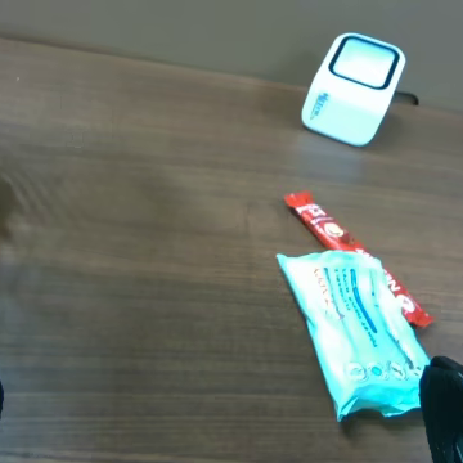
what length is the pale blue packet
11.5 cm
Estimate the camera's range to the pale blue packet.
25.3 cm
